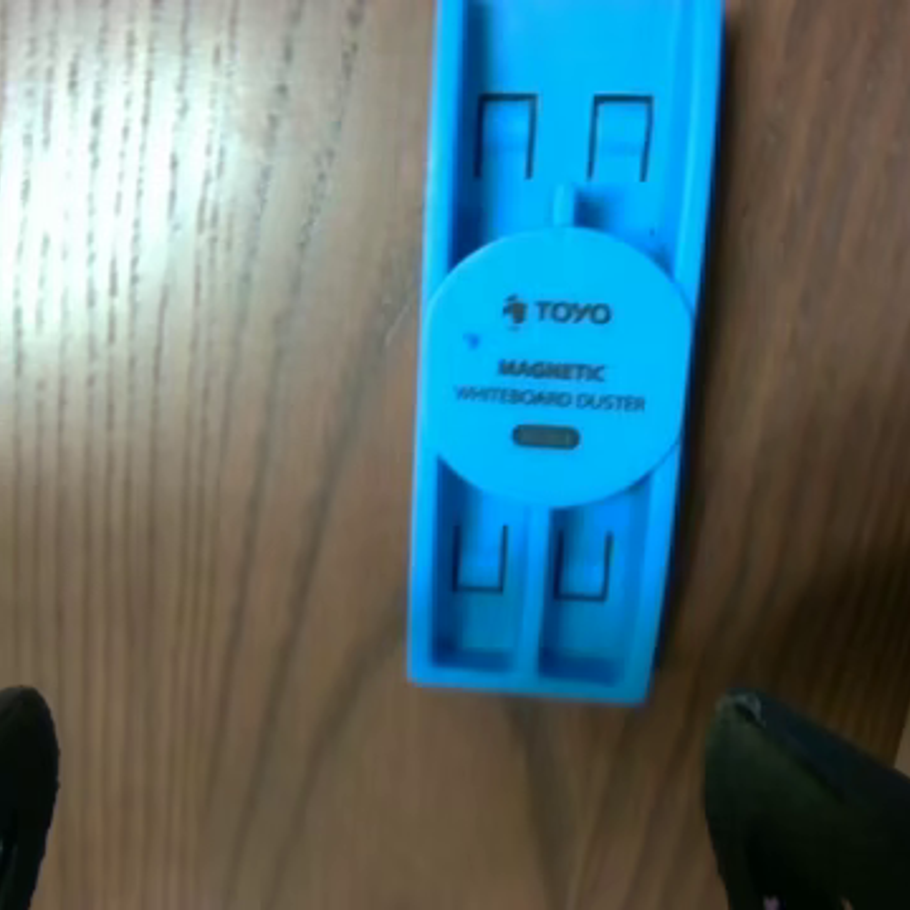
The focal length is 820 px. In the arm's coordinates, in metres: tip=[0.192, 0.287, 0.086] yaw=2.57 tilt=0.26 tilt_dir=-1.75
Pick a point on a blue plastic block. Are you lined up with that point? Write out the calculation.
Blue plastic block: at (575, 97)
Where the gripper would land: (413, 548)
Error right in the picture ~ 0.029 m
Error up in the picture ~ 0.089 m
Picture right, in the arm's axes = (cos(yaw), sin(yaw)) = (cos(2.57), sin(2.57)) = (-0.841, 0.541)
Picture up, in the arm's axes = (-sin(yaw), cos(yaw)) = (-0.541, -0.841)
Move = error right * picture right + error up * picture up = 0.029 * (-0.841, 0.541) + 0.089 * (-0.541, -0.841) = (-0.073, -0.059) m
Goal = tip + move = (0.192, 0.287) + (-0.073, -0.059) = (0.119, 0.228) m
Length of the move = sqrt((-0.073)**2 + (-0.059)**2) = 0.094 m
Lined up (within 0.02 m)? 0.094 >= 0.02, so no
